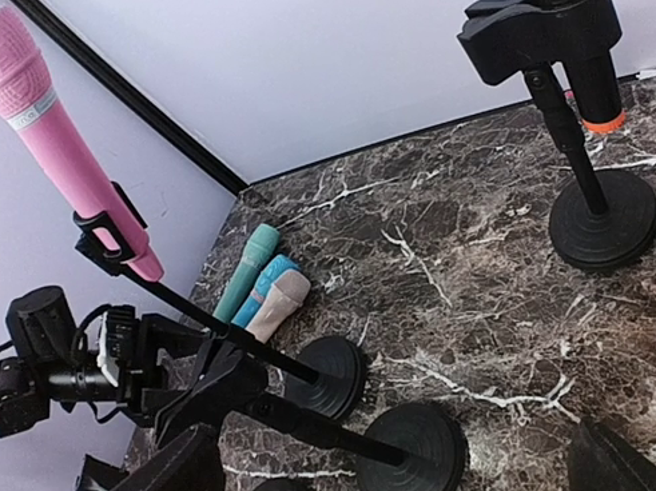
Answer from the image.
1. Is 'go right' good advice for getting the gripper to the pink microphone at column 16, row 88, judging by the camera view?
no
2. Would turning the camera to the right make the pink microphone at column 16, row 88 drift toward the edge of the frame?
yes
